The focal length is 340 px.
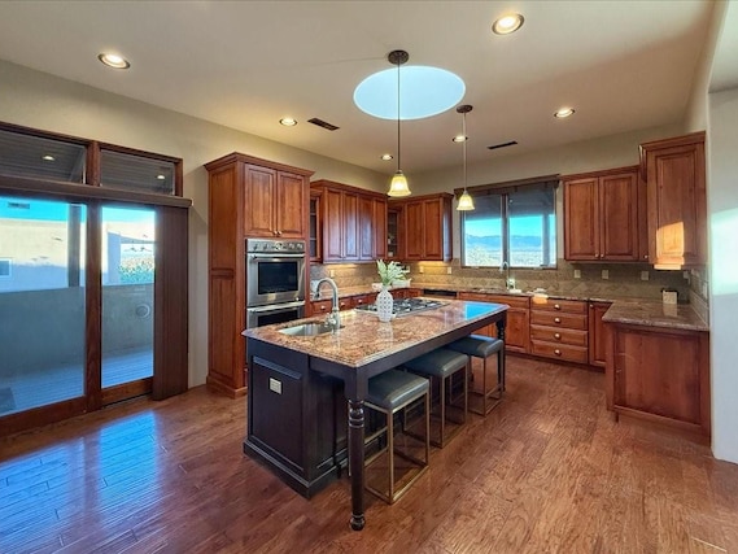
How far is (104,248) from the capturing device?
129 inches

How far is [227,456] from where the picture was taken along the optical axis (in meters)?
2.48

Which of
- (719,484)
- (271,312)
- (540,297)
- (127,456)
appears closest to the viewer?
(719,484)

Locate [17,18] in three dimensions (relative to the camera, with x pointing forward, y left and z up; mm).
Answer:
(2269, 2314, 1700)

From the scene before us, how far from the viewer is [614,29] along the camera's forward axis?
231 centimetres

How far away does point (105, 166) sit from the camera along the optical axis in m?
3.29

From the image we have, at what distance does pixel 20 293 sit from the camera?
2.88m

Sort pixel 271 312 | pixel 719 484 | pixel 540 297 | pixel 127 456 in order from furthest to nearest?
pixel 540 297 → pixel 271 312 → pixel 127 456 → pixel 719 484

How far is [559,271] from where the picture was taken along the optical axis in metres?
4.92

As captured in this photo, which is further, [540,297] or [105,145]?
[540,297]

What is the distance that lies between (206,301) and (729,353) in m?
4.66

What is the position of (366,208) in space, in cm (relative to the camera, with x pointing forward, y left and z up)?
(556, 4, 112)

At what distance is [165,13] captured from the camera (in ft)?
7.23

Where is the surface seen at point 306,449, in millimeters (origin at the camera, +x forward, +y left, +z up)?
(2062, 375, -1041)

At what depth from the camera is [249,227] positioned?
3645mm

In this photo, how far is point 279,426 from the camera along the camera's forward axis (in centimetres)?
226

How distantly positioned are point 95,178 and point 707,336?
5256mm

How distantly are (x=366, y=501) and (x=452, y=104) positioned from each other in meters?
3.54

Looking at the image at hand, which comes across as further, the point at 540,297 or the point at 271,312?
the point at 540,297

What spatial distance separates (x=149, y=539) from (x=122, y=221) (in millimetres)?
2836

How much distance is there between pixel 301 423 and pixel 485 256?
14.6 ft

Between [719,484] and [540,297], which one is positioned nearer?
[719,484]

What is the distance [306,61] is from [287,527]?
3.19 metres
